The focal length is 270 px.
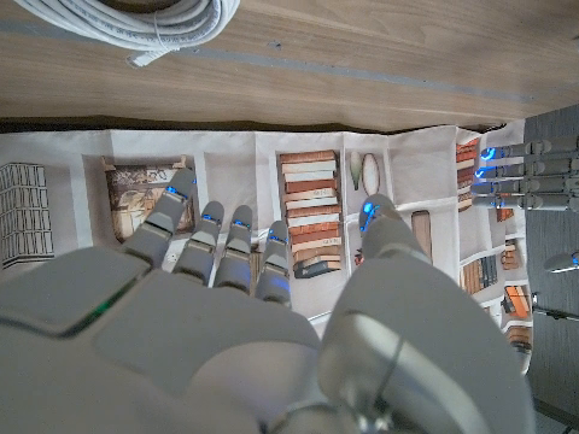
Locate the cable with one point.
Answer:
(133, 18)

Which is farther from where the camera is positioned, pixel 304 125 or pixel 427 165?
pixel 427 165

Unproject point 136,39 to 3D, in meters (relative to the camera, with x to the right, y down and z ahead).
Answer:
(-0.127, -0.137, 0.223)

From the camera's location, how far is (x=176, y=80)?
340 millimetres

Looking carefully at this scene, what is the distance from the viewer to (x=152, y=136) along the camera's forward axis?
17.69 inches

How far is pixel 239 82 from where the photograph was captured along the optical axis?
0.366m

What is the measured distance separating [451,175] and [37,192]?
91.7 cm

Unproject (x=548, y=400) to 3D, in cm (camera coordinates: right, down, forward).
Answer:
(165.4, 109.0, 172.9)

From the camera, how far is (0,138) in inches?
14.61

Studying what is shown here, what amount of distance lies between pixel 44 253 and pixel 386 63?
1.760 feet

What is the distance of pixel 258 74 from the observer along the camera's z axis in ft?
1.146

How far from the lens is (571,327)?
1592 millimetres

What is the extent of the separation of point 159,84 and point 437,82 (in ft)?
1.386

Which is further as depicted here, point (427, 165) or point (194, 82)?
point (427, 165)

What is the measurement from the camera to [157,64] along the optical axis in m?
0.300

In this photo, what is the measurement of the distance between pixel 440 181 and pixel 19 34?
0.848 m

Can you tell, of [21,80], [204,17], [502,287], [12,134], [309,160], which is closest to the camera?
[204,17]

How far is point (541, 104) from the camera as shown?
645 mm
